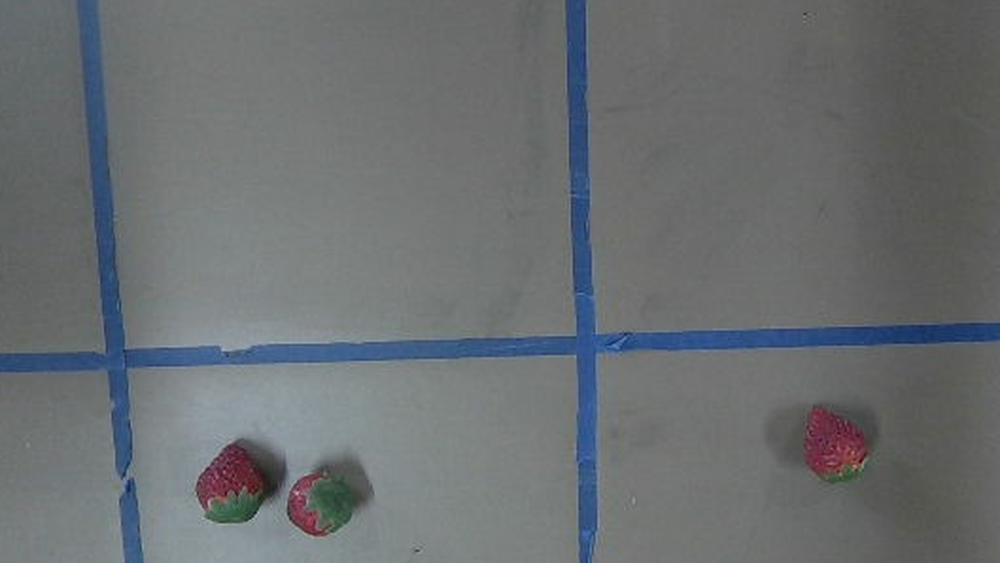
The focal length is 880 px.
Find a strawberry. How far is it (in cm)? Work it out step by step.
Location: (836, 448)
Edge pixels: (806, 435), (864, 464)
Size in pixels = √((864 − 806)² + (464 − 435)²) = 65 px
Real size ≈ 3.1 cm
Distance = focal length × real size ÷ size in pixels = 880 × 3.1 ÷ 65 = 42.0 cm
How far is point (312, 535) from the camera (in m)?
0.442
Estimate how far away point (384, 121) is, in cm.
44.2
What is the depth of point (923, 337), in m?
0.462
